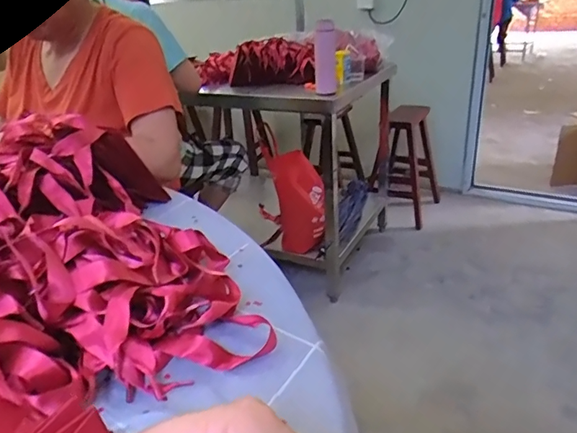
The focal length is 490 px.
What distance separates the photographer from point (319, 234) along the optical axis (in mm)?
1770

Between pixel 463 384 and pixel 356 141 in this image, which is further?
pixel 356 141

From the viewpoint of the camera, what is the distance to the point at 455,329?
5.696ft

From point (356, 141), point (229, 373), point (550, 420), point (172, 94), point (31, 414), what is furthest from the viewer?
point (356, 141)

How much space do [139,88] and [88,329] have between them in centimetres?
57.6

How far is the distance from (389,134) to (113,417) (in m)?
1.941

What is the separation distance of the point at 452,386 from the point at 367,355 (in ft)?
1.479

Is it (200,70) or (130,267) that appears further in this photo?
(200,70)

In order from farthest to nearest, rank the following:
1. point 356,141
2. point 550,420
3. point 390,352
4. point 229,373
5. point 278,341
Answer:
1. point 356,141
2. point 390,352
3. point 550,420
4. point 278,341
5. point 229,373

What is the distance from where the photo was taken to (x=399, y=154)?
7.971ft

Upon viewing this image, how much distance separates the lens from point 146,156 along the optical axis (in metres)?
0.824

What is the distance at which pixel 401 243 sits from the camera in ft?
7.292

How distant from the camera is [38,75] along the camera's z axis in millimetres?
938

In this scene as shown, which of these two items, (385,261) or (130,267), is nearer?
(130,267)

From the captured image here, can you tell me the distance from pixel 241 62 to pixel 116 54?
85.9cm

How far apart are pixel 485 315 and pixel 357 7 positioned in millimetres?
1433

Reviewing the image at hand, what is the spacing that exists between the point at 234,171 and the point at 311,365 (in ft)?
4.565

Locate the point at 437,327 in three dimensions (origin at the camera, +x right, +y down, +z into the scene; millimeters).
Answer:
(531, 394, 1746)

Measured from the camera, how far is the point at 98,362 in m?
0.374

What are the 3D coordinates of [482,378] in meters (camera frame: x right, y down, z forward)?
(0.545, 0.456, 1.378)

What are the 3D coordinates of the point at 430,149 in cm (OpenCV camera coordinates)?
(66.7, -31.4, 230.7)

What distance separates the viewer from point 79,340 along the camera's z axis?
0.378 metres

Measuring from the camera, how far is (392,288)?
6.264ft
